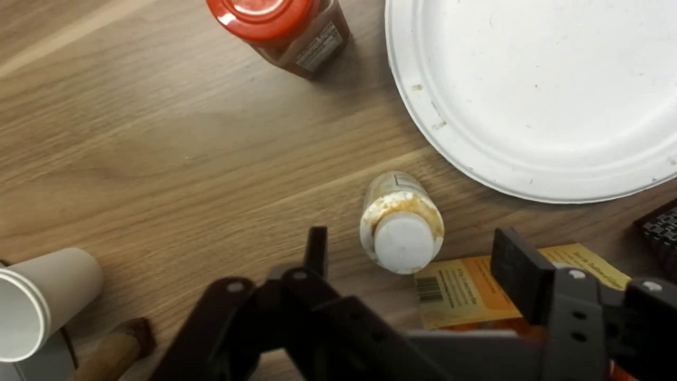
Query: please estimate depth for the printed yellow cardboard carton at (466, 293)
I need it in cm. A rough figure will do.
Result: 22 cm
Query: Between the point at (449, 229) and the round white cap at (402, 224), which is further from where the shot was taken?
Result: the point at (449, 229)
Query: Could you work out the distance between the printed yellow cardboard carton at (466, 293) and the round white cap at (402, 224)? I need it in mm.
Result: 79 mm
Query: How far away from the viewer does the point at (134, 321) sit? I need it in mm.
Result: 299 mm
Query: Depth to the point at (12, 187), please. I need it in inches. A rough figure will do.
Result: 12 in
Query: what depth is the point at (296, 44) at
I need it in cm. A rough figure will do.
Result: 17 cm
